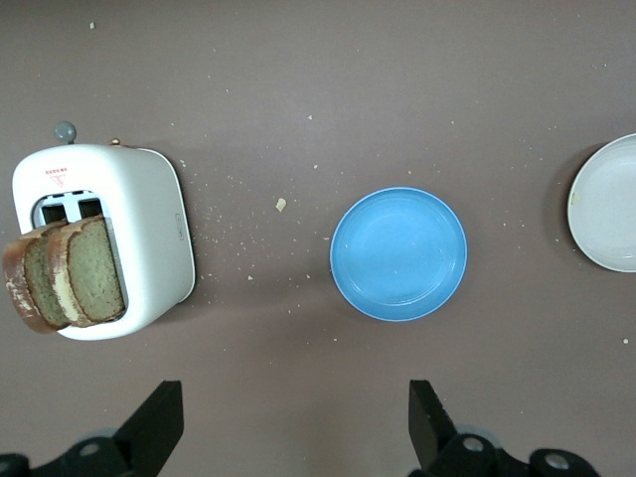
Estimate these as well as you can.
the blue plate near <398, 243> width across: 7.8 inches
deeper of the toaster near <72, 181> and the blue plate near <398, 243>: The blue plate
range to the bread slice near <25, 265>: 14.1 inches
